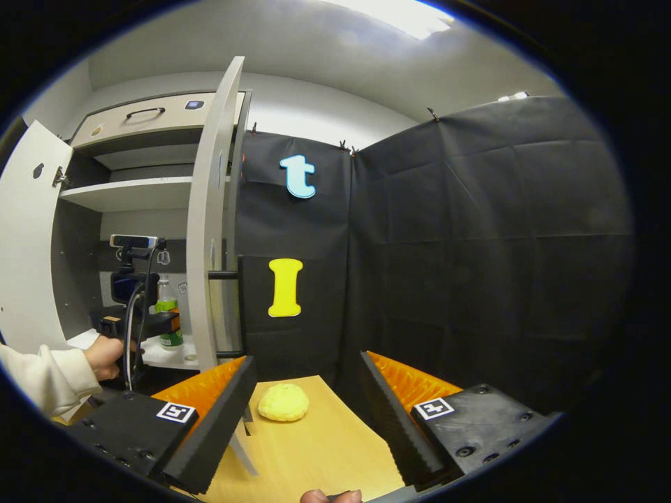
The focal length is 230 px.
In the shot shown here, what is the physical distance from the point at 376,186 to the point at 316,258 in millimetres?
547

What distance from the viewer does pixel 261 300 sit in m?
1.020

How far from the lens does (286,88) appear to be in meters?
1.312

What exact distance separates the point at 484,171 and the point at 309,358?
52.00 inches

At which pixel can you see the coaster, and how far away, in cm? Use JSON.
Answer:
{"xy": [283, 403], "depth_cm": 54.1}

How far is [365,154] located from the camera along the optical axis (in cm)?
126.2

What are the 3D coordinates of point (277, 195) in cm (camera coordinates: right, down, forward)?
(-29.7, -33.2, 111.1)

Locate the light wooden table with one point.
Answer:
(329,454)

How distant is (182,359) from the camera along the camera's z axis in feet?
1.259

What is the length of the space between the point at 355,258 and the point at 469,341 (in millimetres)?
778

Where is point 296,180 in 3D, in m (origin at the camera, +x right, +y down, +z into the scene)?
(-0.203, -0.444, 1.165)

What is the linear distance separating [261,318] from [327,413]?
60.3 cm

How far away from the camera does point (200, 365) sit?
0.500ft

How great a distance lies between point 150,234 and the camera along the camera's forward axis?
0.566 meters

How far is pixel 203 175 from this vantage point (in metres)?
0.162

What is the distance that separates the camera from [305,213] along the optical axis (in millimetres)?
1189

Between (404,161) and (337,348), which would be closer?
(404,161)

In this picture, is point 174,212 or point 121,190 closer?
point 121,190

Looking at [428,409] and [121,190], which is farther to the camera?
[121,190]
